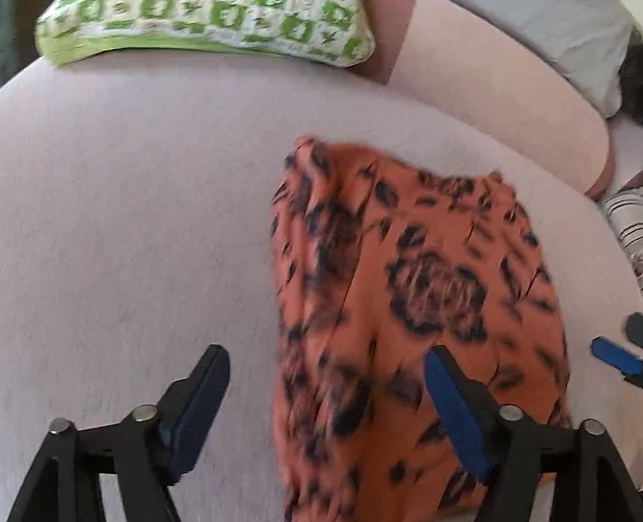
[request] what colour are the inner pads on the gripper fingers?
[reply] dark blue
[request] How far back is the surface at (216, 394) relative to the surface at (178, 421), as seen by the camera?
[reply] 0.026 meters.
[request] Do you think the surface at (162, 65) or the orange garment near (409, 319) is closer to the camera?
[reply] The orange garment near (409, 319).
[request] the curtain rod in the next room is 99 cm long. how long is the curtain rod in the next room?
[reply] the curtain rod is 99 cm long.
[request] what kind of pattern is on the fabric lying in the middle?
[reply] it has dark flowers and leaves printed all over it.
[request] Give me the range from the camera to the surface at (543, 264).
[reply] 0.236 meters.
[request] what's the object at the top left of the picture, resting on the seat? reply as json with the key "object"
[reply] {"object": "pillow"}
